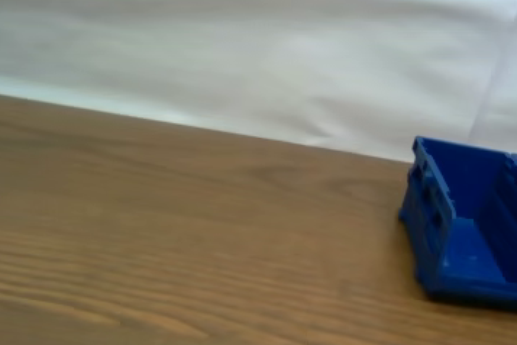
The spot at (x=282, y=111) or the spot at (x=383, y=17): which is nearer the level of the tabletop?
The spot at (x=282, y=111)
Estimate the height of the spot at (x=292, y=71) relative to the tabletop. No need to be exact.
9 cm
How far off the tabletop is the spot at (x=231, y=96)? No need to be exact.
5 cm
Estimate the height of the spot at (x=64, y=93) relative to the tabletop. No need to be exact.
2 cm
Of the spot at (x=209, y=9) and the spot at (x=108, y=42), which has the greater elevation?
The spot at (x=209, y=9)
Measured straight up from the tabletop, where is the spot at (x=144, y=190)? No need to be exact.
0 cm
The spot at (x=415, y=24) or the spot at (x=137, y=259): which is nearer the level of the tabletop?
The spot at (x=137, y=259)
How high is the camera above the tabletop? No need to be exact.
24 cm
